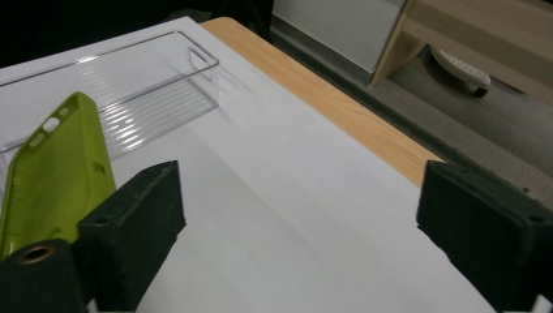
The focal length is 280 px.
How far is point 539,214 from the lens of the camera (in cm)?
6.1

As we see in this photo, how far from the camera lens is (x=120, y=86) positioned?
41.4 centimetres

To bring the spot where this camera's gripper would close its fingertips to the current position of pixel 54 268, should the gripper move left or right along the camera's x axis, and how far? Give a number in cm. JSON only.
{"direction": "left", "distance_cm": 5.1}

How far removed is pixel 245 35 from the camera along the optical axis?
0.579m

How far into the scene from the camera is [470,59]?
1190mm

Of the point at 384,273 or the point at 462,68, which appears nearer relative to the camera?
the point at 384,273

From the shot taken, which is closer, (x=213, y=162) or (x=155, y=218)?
(x=155, y=218)

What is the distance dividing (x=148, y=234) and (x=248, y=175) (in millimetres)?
273

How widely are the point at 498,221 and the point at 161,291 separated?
269 mm

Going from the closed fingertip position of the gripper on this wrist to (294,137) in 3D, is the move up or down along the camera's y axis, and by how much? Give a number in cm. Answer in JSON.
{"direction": "up", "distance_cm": 3.2}

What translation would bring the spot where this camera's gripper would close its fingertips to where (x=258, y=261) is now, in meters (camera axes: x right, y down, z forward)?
(-0.026, 0.099, 0.172)

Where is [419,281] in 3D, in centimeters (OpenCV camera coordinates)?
(14.8, 12.9, 29.1)

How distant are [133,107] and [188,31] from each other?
215 mm

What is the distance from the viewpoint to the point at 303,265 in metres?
0.287

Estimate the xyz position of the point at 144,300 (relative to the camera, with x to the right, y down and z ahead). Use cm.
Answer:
(-11.7, 12.8, 25.0)

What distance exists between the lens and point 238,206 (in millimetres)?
319

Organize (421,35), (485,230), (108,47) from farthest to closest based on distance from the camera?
(421,35) → (108,47) → (485,230)

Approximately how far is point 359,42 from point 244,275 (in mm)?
1450

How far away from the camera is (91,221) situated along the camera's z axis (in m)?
0.062

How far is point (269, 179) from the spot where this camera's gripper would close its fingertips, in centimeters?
23.6

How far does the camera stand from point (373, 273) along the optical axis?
0.291 metres

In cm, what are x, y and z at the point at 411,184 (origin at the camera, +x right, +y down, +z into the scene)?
(17.6, 3.7, 36.8)

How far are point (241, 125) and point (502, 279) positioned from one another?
1.158 feet

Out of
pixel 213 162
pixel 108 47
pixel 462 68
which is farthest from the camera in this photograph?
pixel 462 68

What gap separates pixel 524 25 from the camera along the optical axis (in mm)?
1006

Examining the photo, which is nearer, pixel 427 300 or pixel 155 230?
pixel 155 230

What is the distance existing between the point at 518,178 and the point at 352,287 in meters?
1.415
